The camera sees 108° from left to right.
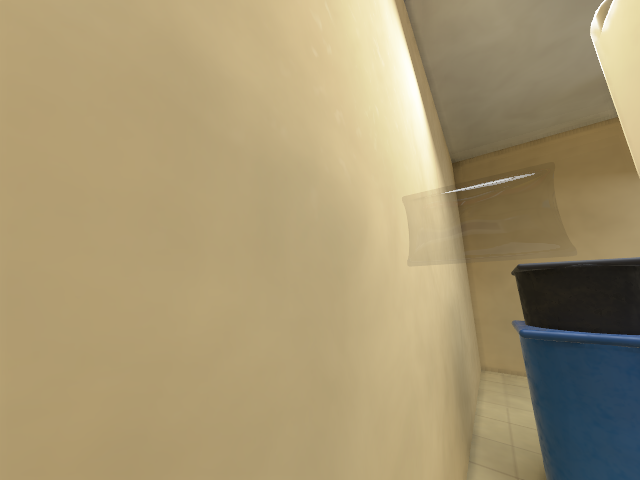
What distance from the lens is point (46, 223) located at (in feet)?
0.45

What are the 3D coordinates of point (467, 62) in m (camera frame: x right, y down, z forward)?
(1.204, -1.449, 1.901)

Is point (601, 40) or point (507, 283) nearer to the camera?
point (601, 40)

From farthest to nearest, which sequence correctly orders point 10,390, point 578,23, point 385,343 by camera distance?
point 578,23, point 385,343, point 10,390

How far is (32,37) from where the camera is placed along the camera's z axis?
144mm

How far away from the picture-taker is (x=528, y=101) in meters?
2.28

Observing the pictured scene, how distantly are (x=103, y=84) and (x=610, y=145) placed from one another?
4.06 m

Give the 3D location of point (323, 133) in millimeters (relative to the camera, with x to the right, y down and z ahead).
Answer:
(6, -194, 424)

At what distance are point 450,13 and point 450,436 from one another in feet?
7.99

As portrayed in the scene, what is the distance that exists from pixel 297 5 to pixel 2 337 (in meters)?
0.56

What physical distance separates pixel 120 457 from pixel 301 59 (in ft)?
1.70

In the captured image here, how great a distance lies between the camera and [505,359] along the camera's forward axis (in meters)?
2.62

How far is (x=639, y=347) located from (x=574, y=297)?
224 mm

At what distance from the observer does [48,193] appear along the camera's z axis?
141mm

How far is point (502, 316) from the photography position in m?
2.71

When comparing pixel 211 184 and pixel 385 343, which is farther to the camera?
pixel 385 343

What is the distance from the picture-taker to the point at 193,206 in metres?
0.21

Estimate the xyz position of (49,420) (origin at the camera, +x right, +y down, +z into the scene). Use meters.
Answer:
(-0.151, 0.101, 0.130)

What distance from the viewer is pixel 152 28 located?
20.3cm

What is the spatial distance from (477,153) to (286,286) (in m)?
3.75

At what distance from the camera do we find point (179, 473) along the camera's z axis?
176mm

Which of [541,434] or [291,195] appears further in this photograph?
[541,434]

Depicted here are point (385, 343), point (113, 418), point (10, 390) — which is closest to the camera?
point (10, 390)
